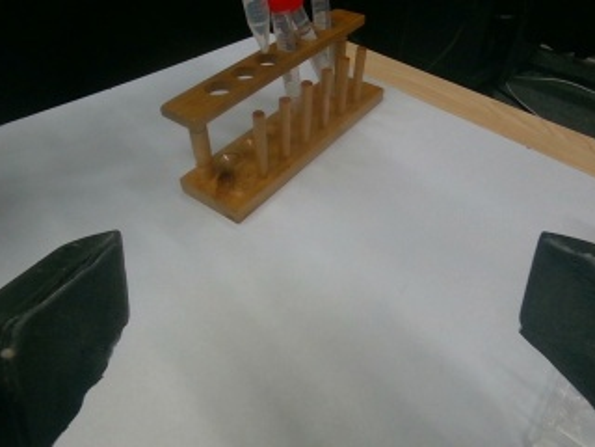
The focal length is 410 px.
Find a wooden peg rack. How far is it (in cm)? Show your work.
Position in the image: (237, 176)
Endpoints: (247, 56), (306, 162)
Apparent size = sqrt((306 - 247)^2 + (162 - 56)^2) = 121 px
Physical size ≈ 10.2 cm
Distance = focal length * physical size / apparent size = 410 * 10.2 / 121 = 34.6 cm
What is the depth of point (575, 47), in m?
1.79
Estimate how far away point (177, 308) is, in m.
0.27
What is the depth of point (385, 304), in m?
0.27
